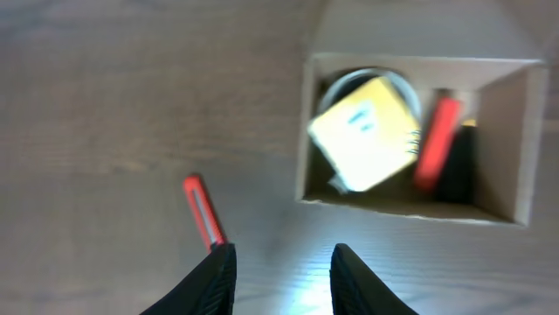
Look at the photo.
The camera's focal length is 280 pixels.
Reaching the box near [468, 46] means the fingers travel 15.8 centimetres right, 5.2 centimetres up and 18.4 centimetres forward.
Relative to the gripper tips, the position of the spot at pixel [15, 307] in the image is lower.
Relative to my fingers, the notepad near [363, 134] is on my right.
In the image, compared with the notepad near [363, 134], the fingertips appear lower.
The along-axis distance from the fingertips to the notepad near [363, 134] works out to 16.2 centimetres.
